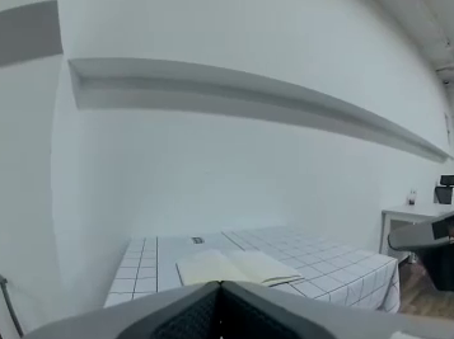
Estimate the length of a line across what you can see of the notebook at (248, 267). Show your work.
Actual size ≈ 31.5 cm
Edge pixels: (178, 267), (293, 267)
Apparent size = 293 − 178 = 115 px
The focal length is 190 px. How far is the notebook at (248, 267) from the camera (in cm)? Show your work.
Depth = focal length × actual size / apparent size = 190 × 31.5 / 115 = 52.0 cm
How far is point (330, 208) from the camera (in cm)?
114.2
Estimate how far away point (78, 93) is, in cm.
64.2
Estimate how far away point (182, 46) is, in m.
0.64
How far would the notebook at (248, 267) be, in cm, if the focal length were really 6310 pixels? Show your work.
Depth = focal length × actual size / apparent size = 6310 × 31.5 / 115 = 1728.4 cm
